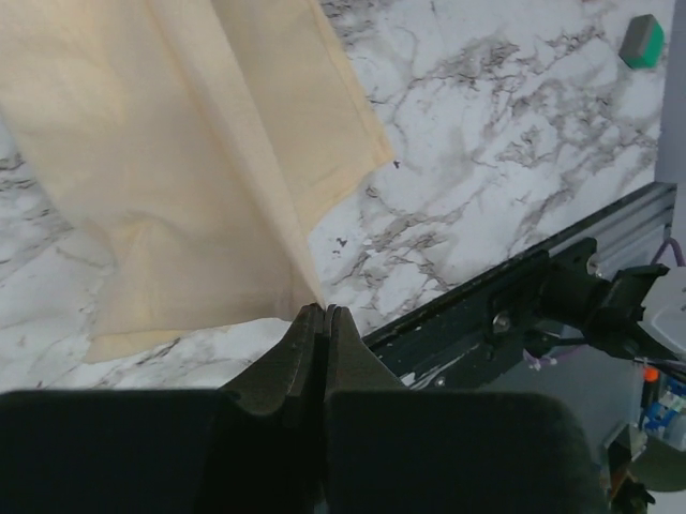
The estimated depth of the point at <658, 66> from the camera is 527 millimetres.
Comparing the point at <15, 166> with the point at <423, 342>, the object at greater depth is the point at <423, 342>.
The point at <117, 169> has a depth from the camera of 208 millimetres.
